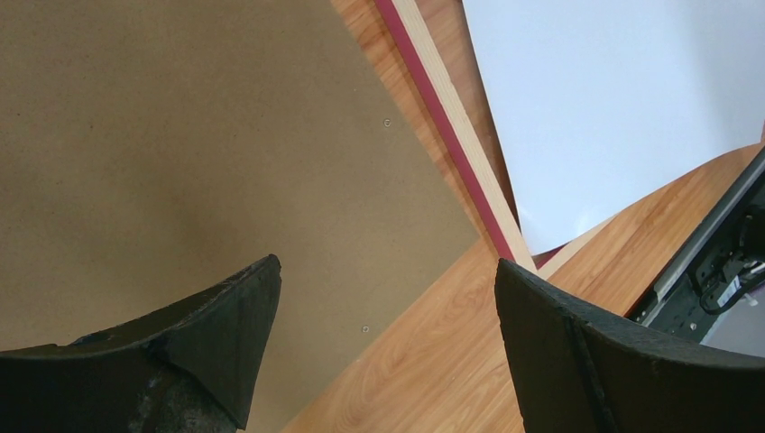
[INFO] camera depth of the brown backing board near (203,152) (centimetres): 21.8
[INFO] camera depth of the white sheet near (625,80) (centimetres): 34.5
[INFO] lateral gap from the fingertips to the white sheet (centimetres; positive means right): 21.2
[INFO] lateral correction for the brown backing board near (203,152): left
